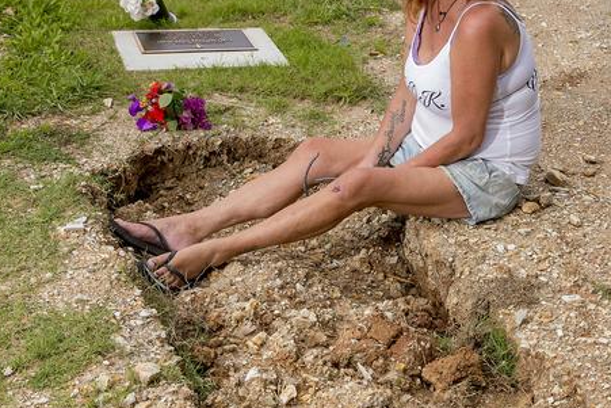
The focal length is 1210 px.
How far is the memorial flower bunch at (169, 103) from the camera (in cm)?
537.5
